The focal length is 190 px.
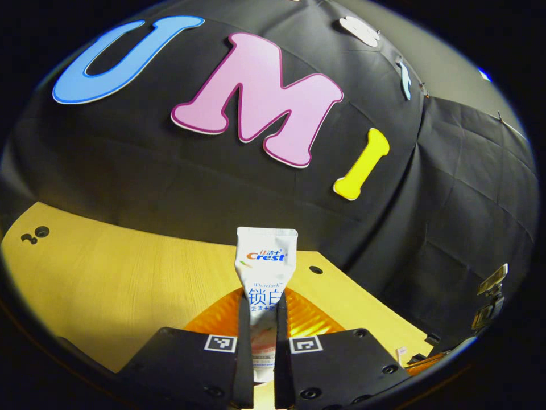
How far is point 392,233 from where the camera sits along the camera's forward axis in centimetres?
76.5

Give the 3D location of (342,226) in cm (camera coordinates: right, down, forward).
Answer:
(28.0, 9.6, 69.6)

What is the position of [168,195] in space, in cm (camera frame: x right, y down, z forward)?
(-24.6, -2.7, 37.8)

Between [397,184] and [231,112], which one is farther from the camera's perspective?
[397,184]

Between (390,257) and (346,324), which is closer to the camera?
(346,324)

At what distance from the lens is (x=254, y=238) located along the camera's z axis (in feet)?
0.442

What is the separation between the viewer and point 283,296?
11.3 centimetres

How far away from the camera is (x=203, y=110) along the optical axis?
0.297m

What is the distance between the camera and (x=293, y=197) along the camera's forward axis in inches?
20.54

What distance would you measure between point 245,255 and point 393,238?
90.7 centimetres

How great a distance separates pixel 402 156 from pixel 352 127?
1.308ft

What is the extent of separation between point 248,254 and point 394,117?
2.452ft

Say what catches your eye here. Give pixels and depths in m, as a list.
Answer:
- white toothpaste (264,267): 0.122 m

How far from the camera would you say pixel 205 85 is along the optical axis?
26.5 cm

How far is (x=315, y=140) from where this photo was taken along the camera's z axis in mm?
445

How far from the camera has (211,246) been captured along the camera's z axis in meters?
0.484

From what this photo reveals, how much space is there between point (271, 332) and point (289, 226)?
1.596 feet

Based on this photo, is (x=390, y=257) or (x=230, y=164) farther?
(x=390, y=257)
